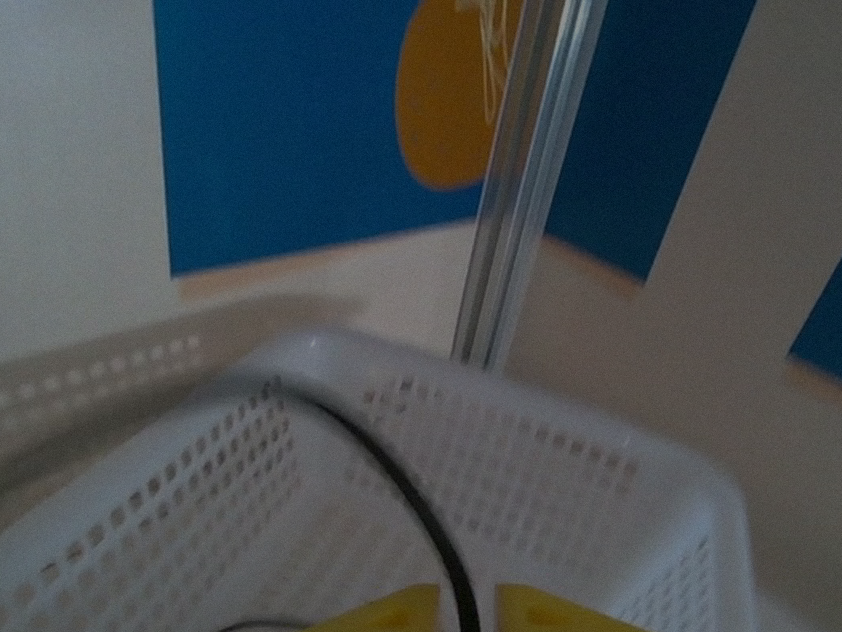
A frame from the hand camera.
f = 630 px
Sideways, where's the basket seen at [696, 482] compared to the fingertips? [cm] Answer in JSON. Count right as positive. {"right_cm": 12.1}
